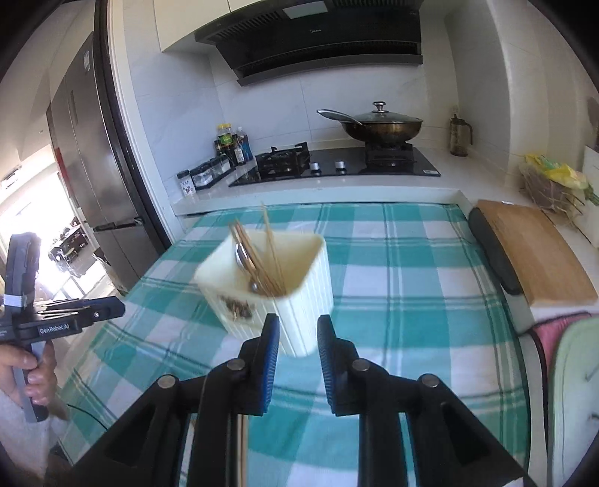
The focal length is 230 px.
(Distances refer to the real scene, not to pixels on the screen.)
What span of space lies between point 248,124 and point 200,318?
1.11 meters

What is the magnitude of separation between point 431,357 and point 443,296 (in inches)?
4.67

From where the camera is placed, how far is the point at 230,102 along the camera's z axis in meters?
1.03

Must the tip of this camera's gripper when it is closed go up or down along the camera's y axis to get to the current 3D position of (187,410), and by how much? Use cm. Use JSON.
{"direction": "down", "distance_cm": 1.9}

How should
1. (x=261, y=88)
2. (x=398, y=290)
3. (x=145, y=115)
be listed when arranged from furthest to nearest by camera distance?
(x=261, y=88), (x=145, y=115), (x=398, y=290)

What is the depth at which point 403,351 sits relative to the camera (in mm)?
276

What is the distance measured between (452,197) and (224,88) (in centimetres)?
123.5

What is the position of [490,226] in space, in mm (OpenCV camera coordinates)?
(394, -66, 338)

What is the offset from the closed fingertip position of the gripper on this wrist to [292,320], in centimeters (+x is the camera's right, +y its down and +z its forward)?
(-0.4, 3.2, 12.3)

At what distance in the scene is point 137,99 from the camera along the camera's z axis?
22.13 inches

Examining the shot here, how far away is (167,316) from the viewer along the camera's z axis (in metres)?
0.42

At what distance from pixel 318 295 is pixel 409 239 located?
0.30 metres

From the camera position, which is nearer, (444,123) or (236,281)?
(236,281)

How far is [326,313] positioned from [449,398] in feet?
0.94

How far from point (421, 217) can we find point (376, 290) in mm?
280

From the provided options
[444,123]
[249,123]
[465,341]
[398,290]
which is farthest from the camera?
[249,123]

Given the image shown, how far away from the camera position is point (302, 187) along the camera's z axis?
0.67 metres

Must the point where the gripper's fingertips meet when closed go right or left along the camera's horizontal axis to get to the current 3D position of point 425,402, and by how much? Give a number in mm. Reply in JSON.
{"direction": "right", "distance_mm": 41}

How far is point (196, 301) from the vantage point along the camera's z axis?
440mm

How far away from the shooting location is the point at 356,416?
221mm

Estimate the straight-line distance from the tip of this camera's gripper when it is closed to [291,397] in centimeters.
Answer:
19.3

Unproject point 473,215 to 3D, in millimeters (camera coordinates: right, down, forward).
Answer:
(404, -99, 400)

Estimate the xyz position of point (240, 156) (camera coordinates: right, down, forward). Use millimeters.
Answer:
(-295, -545, 1111)

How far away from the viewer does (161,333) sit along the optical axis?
1.249ft

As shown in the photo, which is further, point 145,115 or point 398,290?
point 145,115

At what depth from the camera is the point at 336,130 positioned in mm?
1013
